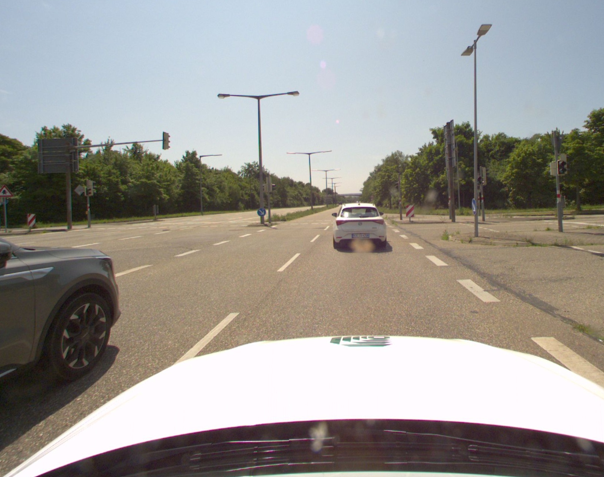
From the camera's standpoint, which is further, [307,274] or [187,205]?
[187,205]

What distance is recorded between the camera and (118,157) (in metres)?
51.3

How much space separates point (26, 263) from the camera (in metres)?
3.21

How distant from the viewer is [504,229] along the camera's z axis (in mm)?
15981

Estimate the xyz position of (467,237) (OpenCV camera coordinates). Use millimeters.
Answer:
(5865, -14, 12261)

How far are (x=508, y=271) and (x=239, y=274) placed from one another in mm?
5596

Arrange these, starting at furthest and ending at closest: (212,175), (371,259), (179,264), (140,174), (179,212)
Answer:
(212,175) → (179,212) → (140,174) → (179,264) → (371,259)

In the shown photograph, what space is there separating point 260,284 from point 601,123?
148 ft

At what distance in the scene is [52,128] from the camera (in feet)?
172

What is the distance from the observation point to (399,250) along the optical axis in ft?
34.9

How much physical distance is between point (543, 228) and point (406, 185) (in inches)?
1340

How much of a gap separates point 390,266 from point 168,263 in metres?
5.80

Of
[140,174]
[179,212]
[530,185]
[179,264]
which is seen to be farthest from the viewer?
[179,212]

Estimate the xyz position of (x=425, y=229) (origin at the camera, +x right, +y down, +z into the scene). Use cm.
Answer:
(618, -42, 1754)

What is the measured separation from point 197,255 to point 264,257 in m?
2.22

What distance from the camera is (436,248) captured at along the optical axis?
10780mm

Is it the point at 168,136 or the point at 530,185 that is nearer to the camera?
the point at 168,136

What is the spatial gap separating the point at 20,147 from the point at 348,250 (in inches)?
1970

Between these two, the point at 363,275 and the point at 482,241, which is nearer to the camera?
the point at 363,275

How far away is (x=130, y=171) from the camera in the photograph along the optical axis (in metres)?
51.7

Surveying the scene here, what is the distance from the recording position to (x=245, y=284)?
7128 mm

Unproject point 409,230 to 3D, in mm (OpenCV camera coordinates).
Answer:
(5312, -353, 17360)

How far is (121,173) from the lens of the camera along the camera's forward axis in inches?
2048
